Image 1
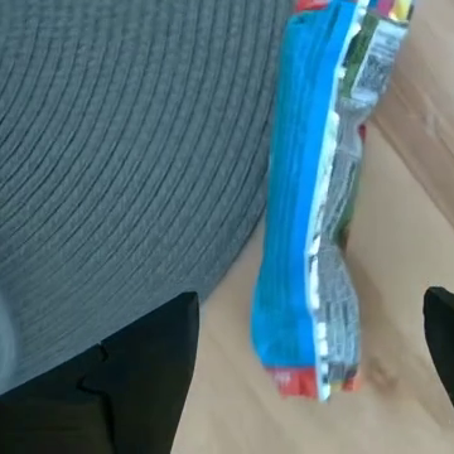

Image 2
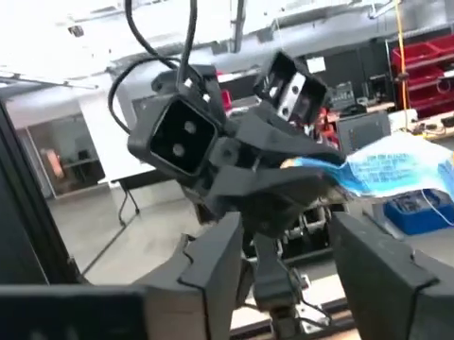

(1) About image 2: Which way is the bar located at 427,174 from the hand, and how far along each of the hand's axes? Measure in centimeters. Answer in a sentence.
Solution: The move is 6.6 centimetres right, 0.6 centimetres up and 3.2 centimetres forward.
